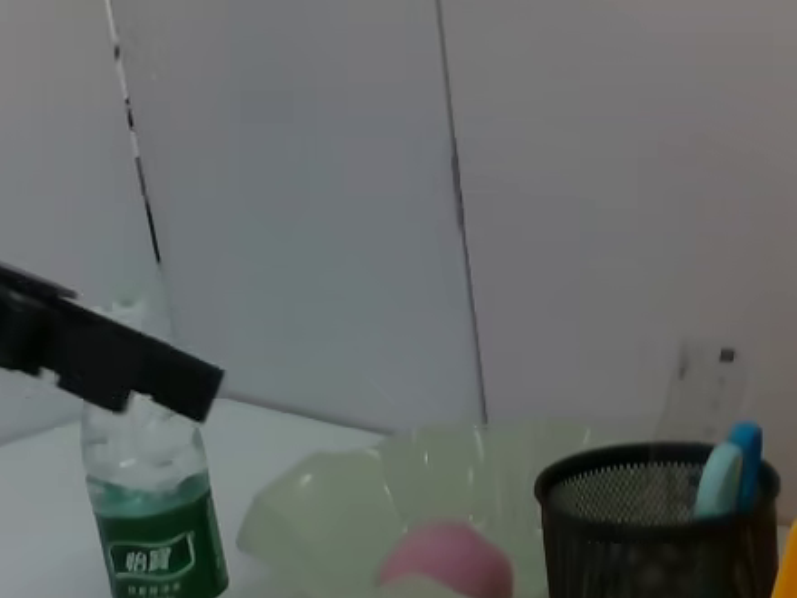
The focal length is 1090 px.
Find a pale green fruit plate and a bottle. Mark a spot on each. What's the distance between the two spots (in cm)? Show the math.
Pale green fruit plate: at (330, 517), depth ≈ 60.8 cm
Bottle: at (145, 462), depth ≈ 50.9 cm
Offset in the image plane ≈ 10.1 cm
Depth offset = 60.8 - 50.9 = 9.9 cm
Total distance = sqrt(offset in the image plane^2 + depth offset^2) = sqrt(10.1^2 + 9.9^2) = 14.1 cm
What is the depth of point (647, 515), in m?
0.427
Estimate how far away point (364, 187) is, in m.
0.758
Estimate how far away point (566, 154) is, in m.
0.608
